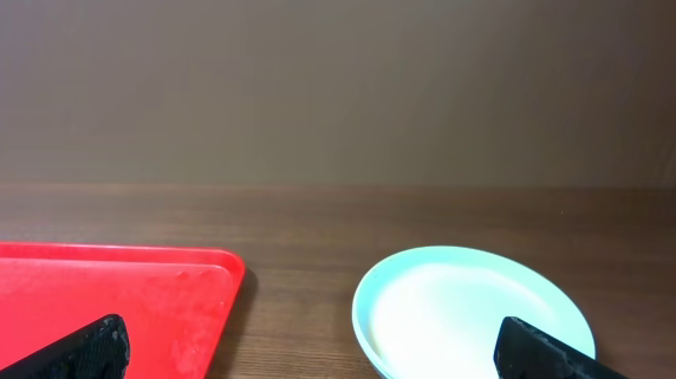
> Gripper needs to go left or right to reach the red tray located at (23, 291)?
Easy: left.
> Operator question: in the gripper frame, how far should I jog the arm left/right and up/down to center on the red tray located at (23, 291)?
Move the gripper 30.2 centimeters left and 18.5 centimeters down.
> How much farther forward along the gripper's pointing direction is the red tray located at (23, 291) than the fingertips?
24.3 centimeters ahead.
